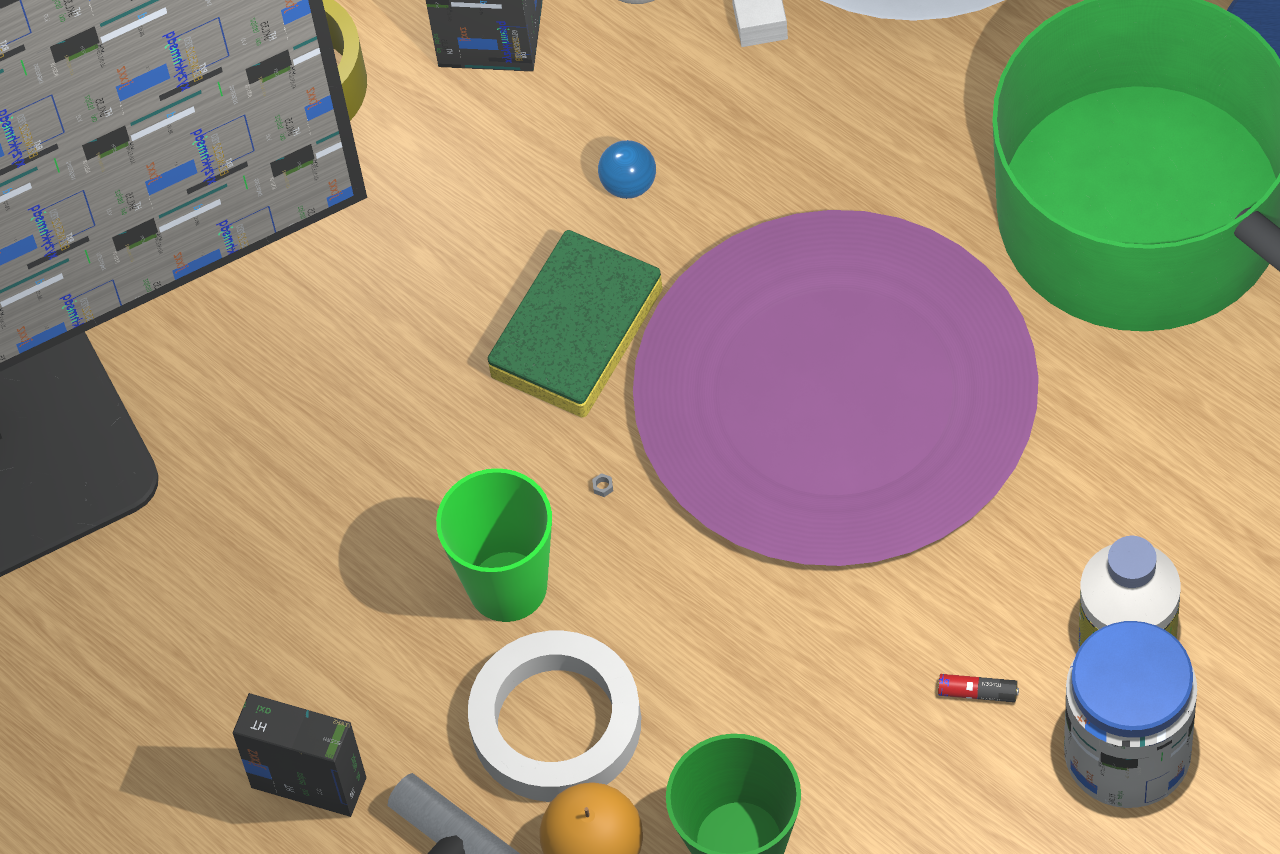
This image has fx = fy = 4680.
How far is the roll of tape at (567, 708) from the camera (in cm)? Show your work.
Physical size ≈ 11.0 cm
Edges: (472, 738), (636, 688)
Size in the image = √((636 - 472)² + (738 - 688)²) = 171 px
Depth = focal length × physical size / size in the image = 4680 × 11.0 / 171 = 301.1 cm
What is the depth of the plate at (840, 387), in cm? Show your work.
Physical size ≈ 26.8 cm
Edges: (634, 377), (1037, 397)
Size in the image = √((1037 - 634)² + (397 - 377)²) = 403 px
Depth = focal length × physical size / size in the image = 4680 × 26.8 / 403 = 311.2 cm
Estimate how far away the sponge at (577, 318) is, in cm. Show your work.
Physical size ≈ 11.7 cm
Edges: (531, 395), (618, 251)
Size in the image = √((618 - 531)² + (395 - 251)²) = 168 px
Depth = focal length × physical size / size in the image = 4680 × 11.7 / 168 = 325.9 cm
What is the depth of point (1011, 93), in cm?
312.6
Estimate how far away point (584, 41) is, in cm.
326.6
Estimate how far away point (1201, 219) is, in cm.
316.1
